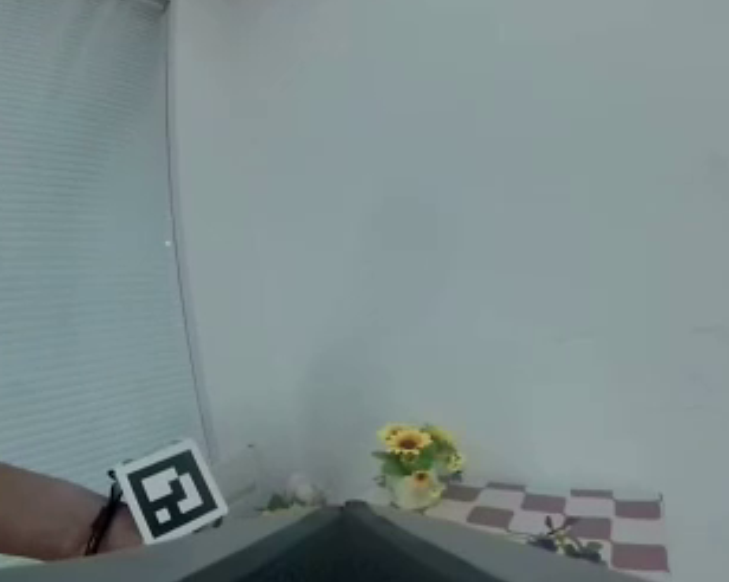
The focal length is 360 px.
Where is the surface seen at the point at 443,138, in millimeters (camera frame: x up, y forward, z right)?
(328, 738, 170)

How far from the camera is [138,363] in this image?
2.593ft

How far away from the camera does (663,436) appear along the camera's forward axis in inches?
20.43

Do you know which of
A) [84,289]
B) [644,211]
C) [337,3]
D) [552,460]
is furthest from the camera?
[337,3]

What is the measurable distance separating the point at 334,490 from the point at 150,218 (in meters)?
0.909

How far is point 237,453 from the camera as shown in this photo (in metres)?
0.925

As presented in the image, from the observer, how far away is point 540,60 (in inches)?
24.42

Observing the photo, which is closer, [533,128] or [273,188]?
[533,128]

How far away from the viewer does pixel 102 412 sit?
2.296ft

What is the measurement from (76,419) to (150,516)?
0.699 metres

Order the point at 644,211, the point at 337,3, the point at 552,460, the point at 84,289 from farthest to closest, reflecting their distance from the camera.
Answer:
the point at 337,3 > the point at 84,289 > the point at 552,460 > the point at 644,211

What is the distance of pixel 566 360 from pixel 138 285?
995 millimetres

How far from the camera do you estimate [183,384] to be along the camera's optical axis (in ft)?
2.858

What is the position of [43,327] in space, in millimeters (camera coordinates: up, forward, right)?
(-68, 632, -720)

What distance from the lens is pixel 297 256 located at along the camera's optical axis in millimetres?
951

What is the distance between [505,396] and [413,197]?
0.465 metres

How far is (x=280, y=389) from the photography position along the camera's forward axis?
3.281 ft

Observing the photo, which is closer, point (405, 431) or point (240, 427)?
point (405, 431)

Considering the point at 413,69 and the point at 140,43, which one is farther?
the point at 140,43

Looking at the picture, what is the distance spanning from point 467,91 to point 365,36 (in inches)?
13.00

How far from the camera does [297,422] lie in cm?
97.2

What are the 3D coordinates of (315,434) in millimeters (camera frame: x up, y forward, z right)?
(-397, 936, -133)

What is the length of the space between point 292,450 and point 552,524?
0.720 m
